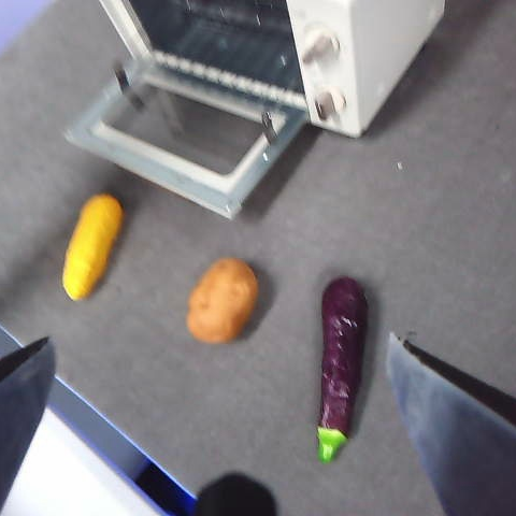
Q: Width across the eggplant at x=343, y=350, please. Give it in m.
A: 0.035
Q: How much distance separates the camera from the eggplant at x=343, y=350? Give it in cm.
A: 43.7
